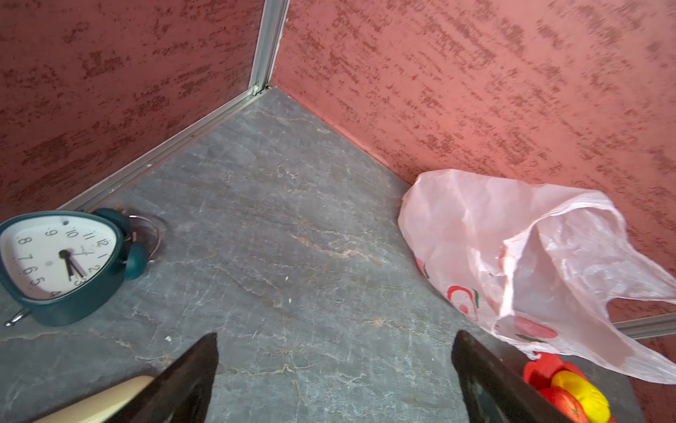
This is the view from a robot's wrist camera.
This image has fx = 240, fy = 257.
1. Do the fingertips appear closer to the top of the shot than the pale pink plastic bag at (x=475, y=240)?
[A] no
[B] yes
A
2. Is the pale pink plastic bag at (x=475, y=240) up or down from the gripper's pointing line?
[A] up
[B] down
B
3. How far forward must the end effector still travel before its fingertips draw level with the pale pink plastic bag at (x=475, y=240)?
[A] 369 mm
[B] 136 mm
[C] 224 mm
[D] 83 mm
C
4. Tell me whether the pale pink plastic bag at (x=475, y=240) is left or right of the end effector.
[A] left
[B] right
B
